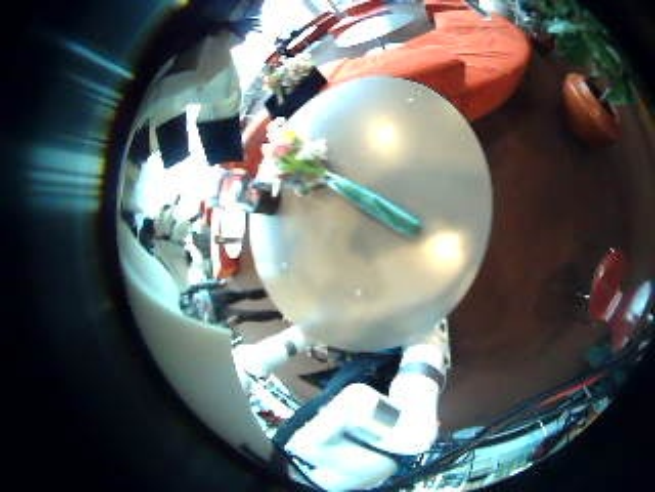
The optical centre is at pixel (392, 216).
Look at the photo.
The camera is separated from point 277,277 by 456 mm.
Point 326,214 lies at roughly 403 mm from the camera.
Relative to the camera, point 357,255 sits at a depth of 363 mm.
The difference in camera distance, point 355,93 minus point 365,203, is 83 mm.
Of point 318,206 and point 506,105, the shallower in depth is point 318,206.
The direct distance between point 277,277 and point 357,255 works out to 375 mm.
